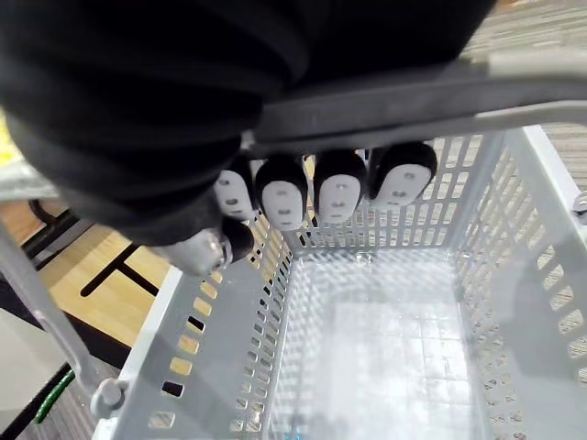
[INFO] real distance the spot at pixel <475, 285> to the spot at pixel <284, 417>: 24.5cm
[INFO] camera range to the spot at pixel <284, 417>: 30.5cm
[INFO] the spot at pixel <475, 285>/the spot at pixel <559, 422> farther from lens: the spot at pixel <475, 285>
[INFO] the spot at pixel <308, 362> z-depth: 33.4cm
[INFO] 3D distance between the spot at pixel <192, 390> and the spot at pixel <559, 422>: 21.3cm
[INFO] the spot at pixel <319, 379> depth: 32.0cm
